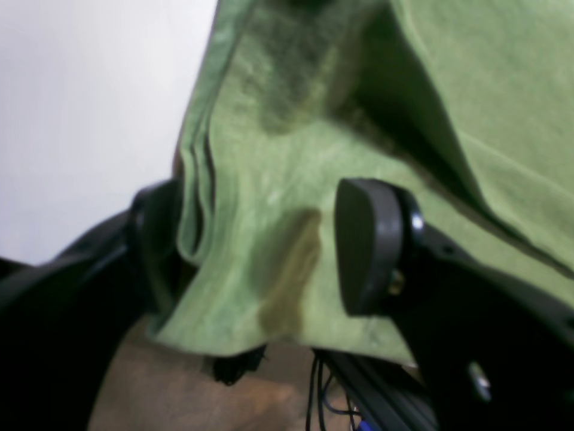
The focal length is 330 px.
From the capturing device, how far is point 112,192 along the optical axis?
0.127 metres

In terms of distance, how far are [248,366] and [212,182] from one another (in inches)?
40.45

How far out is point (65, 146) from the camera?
11.9 cm

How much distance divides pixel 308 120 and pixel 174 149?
0.183 ft

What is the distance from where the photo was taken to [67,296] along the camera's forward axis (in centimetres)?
6.0

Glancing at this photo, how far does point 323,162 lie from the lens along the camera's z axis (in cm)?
13.3

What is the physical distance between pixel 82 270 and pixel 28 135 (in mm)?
84

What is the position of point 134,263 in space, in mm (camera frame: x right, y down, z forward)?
(-39, 12, 80)

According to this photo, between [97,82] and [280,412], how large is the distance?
128.8 centimetres

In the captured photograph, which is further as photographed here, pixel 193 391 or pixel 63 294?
pixel 193 391

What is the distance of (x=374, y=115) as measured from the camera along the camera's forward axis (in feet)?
0.462

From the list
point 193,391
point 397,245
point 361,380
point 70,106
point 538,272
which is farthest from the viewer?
point 193,391

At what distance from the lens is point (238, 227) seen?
4.59 inches

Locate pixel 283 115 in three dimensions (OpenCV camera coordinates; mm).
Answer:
(-2, -38, 125)

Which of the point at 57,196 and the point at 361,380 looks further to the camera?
the point at 361,380

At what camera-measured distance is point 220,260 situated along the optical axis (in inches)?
4.43

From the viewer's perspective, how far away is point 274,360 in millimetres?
1103

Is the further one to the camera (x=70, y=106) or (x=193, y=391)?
(x=193, y=391)

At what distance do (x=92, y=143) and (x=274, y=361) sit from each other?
111.6 cm

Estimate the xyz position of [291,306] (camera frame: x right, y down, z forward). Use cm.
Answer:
(0.1, 3.5, 12.6)

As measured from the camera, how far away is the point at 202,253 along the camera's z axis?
0.361 feet

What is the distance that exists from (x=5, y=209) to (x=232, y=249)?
89 mm

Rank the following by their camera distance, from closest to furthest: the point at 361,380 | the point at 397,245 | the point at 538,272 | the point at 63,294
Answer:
1. the point at 63,294
2. the point at 397,245
3. the point at 538,272
4. the point at 361,380
